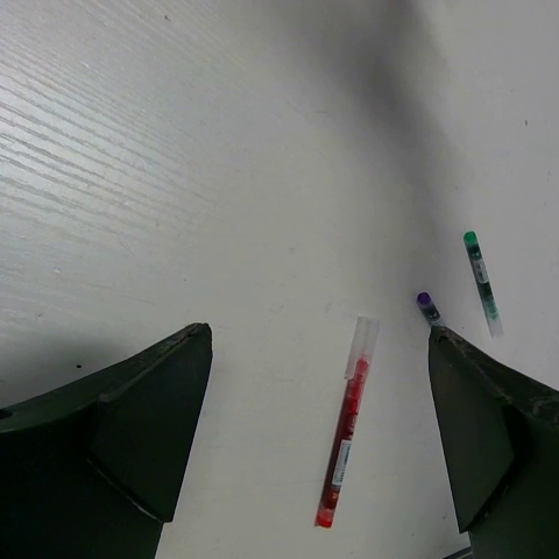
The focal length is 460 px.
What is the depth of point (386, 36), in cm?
30.4
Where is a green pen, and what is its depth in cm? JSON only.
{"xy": [471, 238], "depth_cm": 42.6}
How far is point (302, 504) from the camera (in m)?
0.29
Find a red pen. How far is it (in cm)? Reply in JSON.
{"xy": [367, 328], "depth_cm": 32.1}
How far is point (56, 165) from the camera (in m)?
0.17
